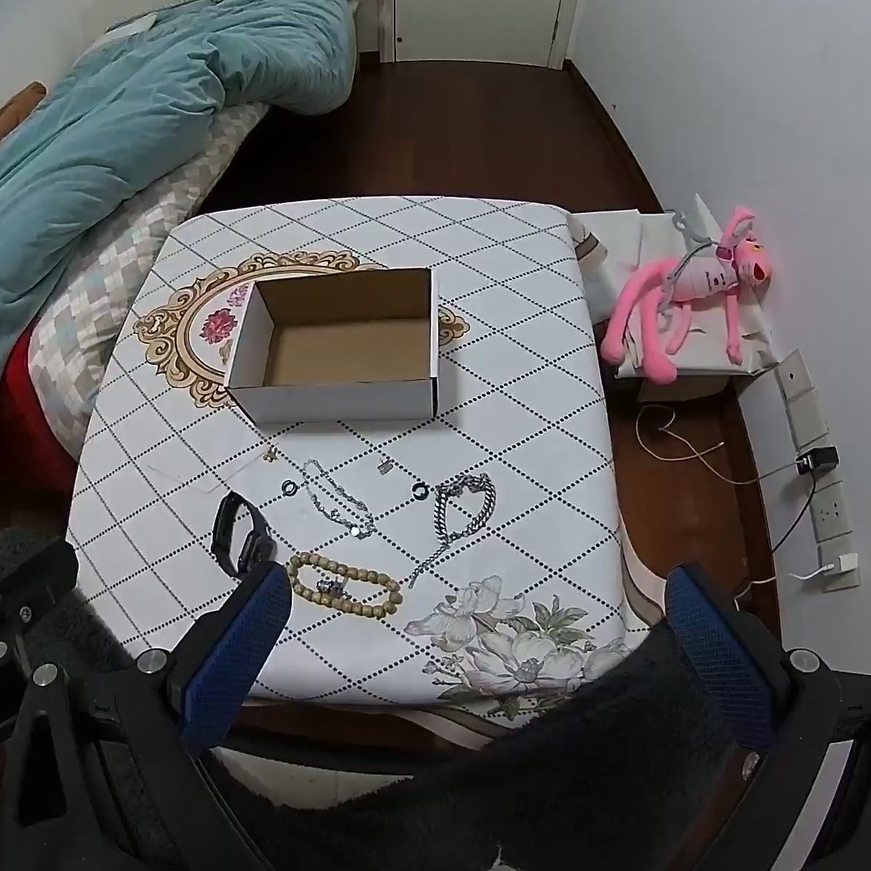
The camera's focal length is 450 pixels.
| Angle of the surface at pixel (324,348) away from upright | 89° |
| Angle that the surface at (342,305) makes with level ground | 86° |
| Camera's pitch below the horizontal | 67° |
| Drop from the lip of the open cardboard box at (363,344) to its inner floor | 2.6in |
